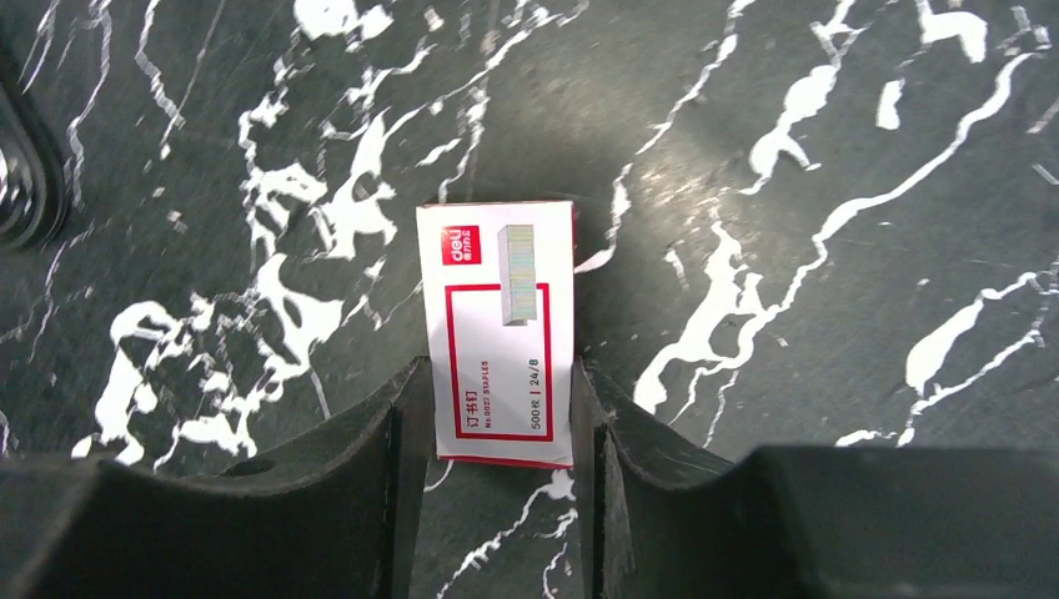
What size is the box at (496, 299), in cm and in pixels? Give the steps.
True size ≈ 6.9 cm
Edges: (494, 203), (500, 462)
Size in pixels = √((500 - 494)² + (462 - 203)²) = 259 px
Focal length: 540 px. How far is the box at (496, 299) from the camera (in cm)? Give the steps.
Depth = focal length × true size / size in pixels = 540 × 6.9 / 259 = 14.4 cm
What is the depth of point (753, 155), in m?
0.136
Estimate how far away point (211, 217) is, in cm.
15.3
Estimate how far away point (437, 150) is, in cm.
14.3
